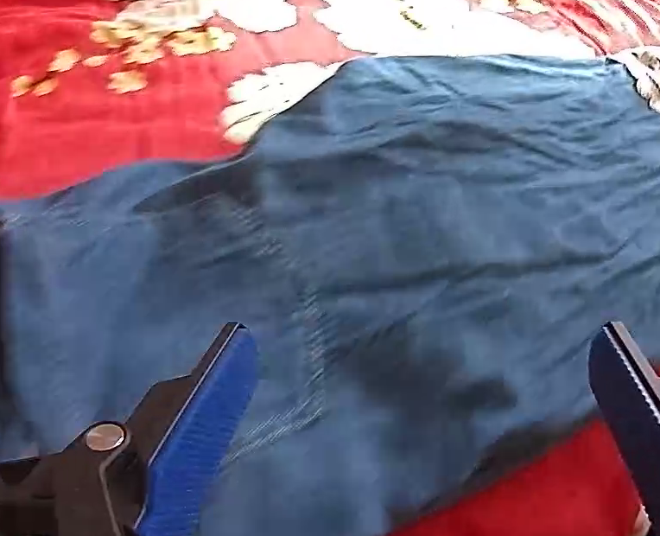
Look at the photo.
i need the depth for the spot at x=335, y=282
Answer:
204 mm
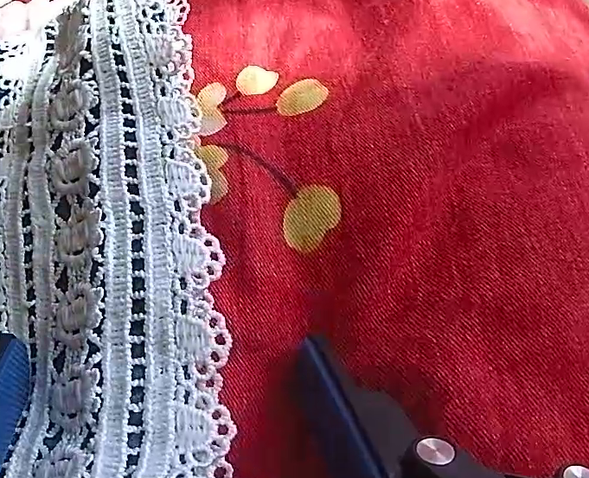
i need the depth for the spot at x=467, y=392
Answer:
103 mm
